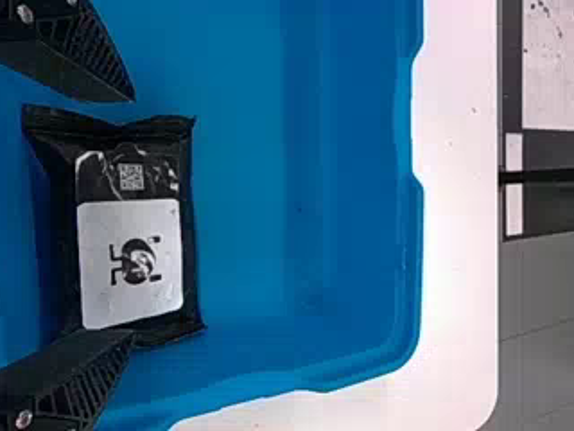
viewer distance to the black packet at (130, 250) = 8.1 inches.
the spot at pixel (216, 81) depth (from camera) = 10.1 inches.
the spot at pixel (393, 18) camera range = 9.6 inches.
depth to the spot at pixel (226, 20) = 10.2 inches.
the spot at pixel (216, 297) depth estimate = 10.3 inches.
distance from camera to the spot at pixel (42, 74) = 5.4 inches.
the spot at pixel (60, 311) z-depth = 8.0 inches.
